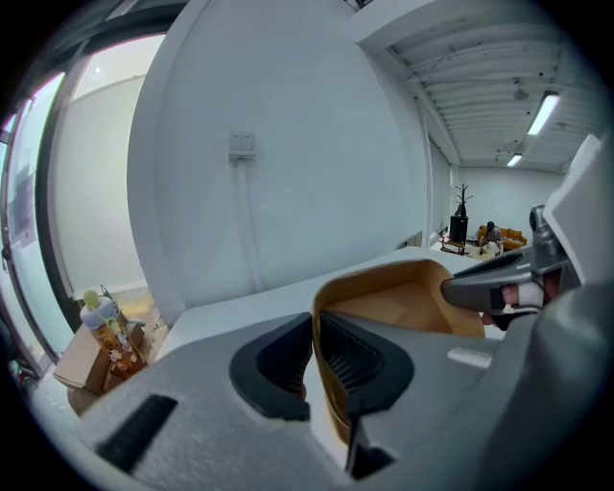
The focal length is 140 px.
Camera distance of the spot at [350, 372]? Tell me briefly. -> The spot at [350, 372] sits 69 millimeters from the camera.
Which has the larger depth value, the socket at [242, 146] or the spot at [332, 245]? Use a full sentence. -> When the socket at [242, 146] and the spot at [332, 245] are compared by camera distance, the farther is the spot at [332, 245].
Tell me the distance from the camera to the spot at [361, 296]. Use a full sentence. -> Measured from the camera, the spot at [361, 296] is 137 millimeters away.
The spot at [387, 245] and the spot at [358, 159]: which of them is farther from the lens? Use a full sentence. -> Looking at the spot at [387, 245] and the spot at [358, 159], the one further back is the spot at [387, 245].
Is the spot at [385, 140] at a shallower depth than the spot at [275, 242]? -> No
